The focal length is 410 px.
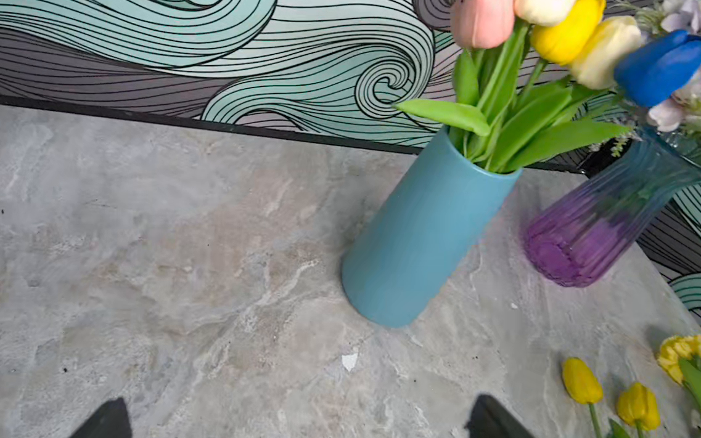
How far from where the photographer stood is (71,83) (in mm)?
503

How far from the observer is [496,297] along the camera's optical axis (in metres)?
0.57

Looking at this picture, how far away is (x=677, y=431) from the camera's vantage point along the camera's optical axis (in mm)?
546

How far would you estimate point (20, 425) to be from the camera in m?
0.31

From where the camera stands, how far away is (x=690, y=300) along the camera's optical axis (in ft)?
2.48

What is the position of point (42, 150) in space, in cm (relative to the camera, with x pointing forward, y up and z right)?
(44.7, 7.6, -36.9)

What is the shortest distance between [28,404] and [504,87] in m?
0.43

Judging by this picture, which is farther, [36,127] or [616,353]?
[616,353]

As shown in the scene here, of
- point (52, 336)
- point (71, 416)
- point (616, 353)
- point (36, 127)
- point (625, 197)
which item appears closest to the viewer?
point (71, 416)

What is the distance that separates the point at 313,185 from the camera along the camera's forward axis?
0.57 metres

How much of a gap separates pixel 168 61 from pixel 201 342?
0.35 metres

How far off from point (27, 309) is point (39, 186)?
14.0 centimetres

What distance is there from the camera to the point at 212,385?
379 mm

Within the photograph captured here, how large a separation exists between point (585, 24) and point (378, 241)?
235mm

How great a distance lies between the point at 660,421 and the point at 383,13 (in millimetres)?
563

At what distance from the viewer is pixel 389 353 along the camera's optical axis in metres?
0.47

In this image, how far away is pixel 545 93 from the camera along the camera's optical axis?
319 millimetres

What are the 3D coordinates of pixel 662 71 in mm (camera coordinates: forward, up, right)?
(261, 83, 180)

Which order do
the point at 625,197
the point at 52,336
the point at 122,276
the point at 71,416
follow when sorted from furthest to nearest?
the point at 625,197 > the point at 122,276 > the point at 52,336 > the point at 71,416

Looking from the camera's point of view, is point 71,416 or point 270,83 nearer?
point 71,416

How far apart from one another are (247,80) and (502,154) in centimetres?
37.8

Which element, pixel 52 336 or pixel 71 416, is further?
pixel 52 336

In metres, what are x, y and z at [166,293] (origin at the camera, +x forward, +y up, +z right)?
(0.410, -0.070, -0.189)
